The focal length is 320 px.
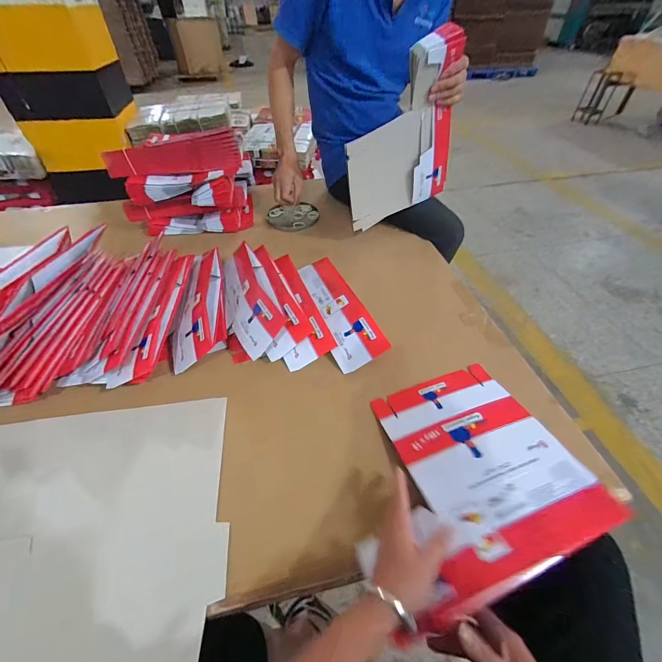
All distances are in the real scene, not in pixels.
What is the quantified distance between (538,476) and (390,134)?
741 mm

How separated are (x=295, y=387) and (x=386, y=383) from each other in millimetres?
171

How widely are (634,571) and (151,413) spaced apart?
1.397 metres

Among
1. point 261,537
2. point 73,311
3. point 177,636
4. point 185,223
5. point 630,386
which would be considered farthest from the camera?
point 630,386

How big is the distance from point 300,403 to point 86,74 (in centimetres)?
173.5

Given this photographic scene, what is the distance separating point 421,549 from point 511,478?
0.180 m

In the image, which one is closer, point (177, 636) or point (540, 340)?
point (177, 636)

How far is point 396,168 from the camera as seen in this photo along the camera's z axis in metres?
0.803

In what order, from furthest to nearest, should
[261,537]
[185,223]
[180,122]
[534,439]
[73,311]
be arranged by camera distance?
[180,122]
[185,223]
[73,311]
[534,439]
[261,537]

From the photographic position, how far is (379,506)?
453mm

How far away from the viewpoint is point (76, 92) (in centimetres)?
135.6

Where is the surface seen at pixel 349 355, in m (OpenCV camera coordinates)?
(0.036, 0.048, 0.621)

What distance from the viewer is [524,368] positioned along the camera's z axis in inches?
23.95

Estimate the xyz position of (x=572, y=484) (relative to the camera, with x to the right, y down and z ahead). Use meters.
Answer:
(0.325, 0.207, 0.426)

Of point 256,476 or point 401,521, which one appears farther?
point 256,476

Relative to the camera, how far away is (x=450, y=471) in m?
0.453

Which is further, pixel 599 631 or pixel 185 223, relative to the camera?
pixel 185 223

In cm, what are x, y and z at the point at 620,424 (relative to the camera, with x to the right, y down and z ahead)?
(114.4, 36.8, 124.8)

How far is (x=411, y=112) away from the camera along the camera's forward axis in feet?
2.386

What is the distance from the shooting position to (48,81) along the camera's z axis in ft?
4.263

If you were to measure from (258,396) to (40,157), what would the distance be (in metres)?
1.767

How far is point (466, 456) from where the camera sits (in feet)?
1.540

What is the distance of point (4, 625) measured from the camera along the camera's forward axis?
1.222 feet
